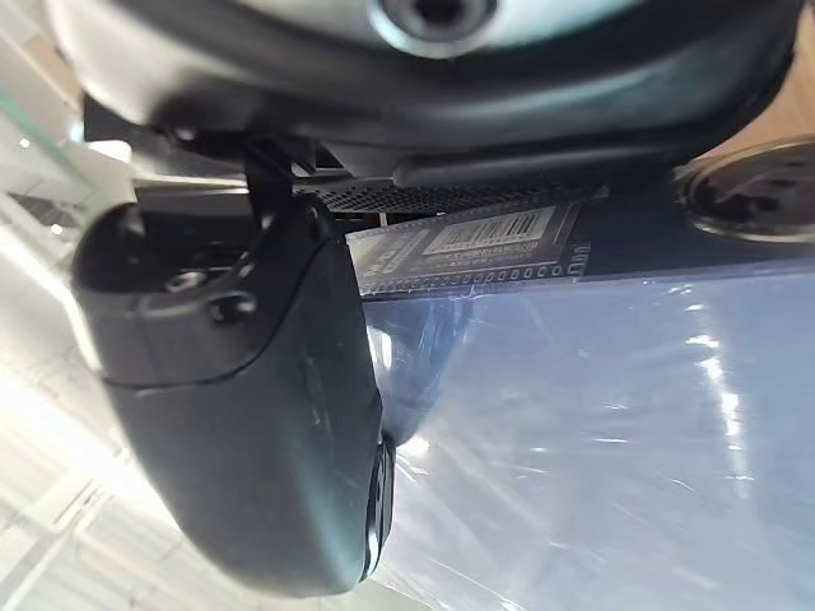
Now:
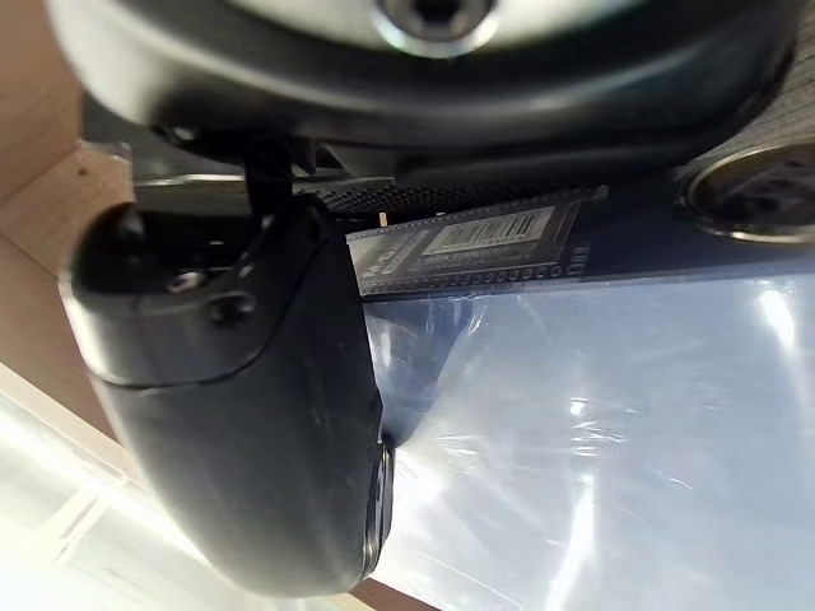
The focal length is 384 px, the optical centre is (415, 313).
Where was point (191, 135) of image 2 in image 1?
on the gripper
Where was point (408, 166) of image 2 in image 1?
on the gripper
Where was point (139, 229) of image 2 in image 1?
on the gripper
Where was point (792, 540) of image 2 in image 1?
out of view
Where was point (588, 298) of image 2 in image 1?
moved
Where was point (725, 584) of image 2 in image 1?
out of view
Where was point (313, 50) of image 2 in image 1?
on the gripper
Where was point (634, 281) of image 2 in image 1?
moved
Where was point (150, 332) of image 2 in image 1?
on the gripper
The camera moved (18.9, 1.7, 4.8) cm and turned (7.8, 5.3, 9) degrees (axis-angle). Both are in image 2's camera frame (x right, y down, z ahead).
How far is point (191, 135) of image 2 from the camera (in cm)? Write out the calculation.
Same point in image 1: it moves with the camera, so can't triangulate
Depth ≈ 4.7 cm
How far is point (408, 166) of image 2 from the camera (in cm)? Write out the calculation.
Same point in image 1: it moves with the camera, so can't triangulate
Depth ≈ 6.1 cm
